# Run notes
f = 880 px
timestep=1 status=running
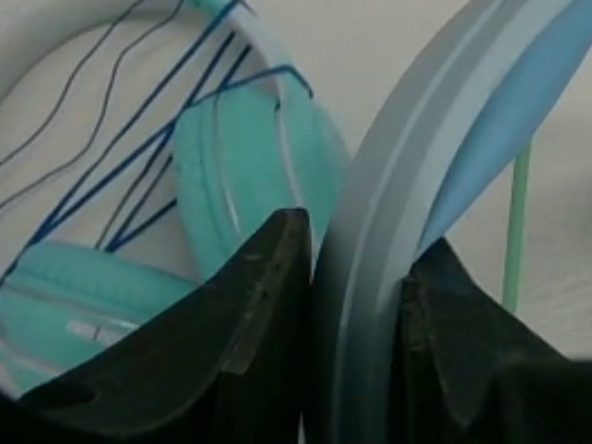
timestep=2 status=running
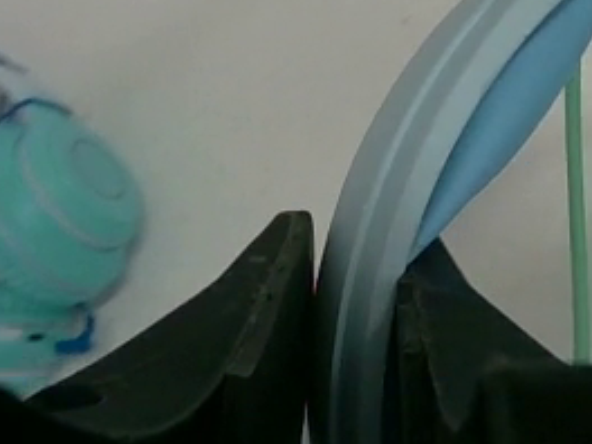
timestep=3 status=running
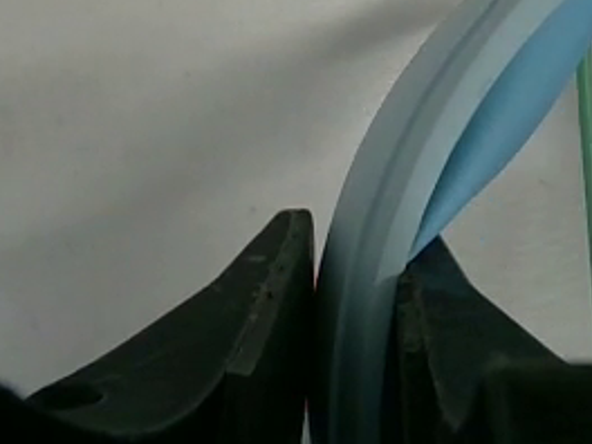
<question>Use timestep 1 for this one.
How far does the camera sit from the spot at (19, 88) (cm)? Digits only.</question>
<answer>38.9</answer>
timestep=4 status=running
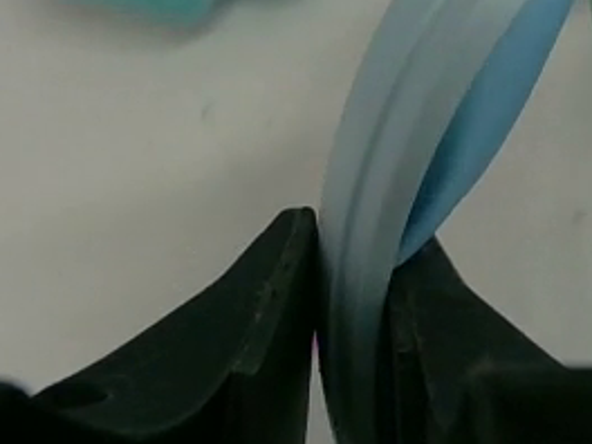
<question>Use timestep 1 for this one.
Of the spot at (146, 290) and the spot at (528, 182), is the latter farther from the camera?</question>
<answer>yes</answer>
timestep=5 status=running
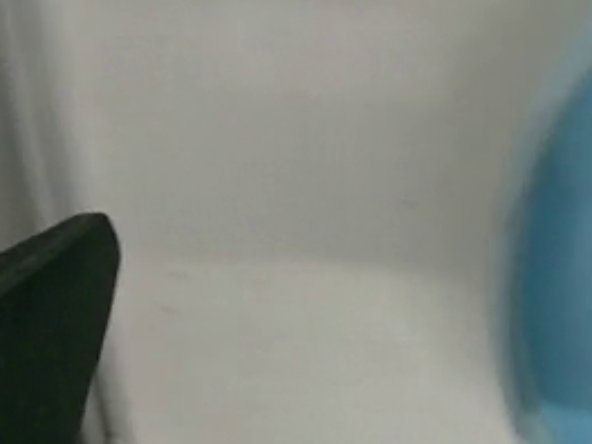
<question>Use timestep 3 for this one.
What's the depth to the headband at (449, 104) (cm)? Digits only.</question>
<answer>11.5</answer>
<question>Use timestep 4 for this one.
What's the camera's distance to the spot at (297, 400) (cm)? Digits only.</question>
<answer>11.6</answer>
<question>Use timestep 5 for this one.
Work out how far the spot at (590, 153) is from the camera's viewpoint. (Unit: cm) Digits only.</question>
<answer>18.2</answer>
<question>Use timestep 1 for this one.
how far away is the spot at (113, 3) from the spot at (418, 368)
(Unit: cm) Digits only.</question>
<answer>31.2</answer>
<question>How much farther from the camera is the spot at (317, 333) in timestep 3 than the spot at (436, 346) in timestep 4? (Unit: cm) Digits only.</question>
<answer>3.4</answer>
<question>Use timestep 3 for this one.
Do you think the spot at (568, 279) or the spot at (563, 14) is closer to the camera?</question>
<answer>spot at (563, 14)</answer>
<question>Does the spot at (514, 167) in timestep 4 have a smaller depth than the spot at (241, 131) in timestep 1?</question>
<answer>yes</answer>
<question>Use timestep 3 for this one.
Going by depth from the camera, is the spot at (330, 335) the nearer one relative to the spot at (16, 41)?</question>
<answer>yes</answer>
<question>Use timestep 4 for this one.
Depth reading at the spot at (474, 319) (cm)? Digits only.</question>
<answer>9.5</answer>
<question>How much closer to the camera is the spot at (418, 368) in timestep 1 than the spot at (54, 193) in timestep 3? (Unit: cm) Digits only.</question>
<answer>18.5</answer>
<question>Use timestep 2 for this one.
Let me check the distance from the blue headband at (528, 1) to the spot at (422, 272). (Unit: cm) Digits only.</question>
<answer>4.1</answer>
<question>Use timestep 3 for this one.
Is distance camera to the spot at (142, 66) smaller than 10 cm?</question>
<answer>no</answer>
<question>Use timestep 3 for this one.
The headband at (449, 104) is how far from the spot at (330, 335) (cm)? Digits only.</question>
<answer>3.4</answer>
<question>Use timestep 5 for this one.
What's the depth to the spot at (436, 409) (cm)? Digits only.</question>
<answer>26.3</answer>
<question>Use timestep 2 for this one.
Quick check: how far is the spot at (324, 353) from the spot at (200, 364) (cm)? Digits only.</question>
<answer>3.6</answer>
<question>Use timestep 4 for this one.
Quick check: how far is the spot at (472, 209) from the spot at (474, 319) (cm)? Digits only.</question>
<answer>17.2</answer>
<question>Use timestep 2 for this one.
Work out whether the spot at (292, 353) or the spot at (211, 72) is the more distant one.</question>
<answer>spot at (211, 72)</answer>
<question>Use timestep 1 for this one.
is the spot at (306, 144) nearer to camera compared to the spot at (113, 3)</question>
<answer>yes</answer>
